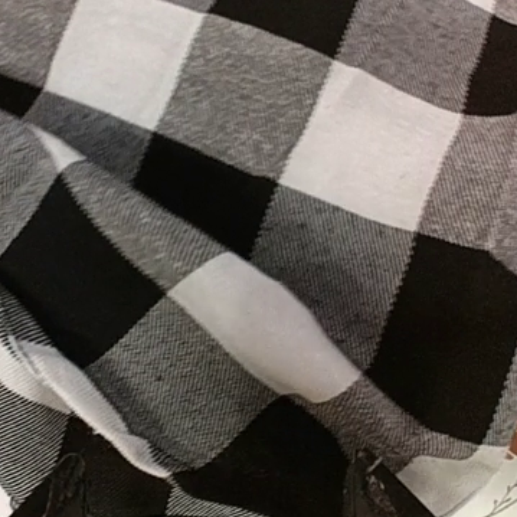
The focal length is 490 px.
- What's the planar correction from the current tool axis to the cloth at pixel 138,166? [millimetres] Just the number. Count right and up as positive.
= (-21, 43)
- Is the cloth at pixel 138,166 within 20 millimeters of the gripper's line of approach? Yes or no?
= No.
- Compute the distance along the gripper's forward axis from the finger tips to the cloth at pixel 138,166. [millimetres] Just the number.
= 72
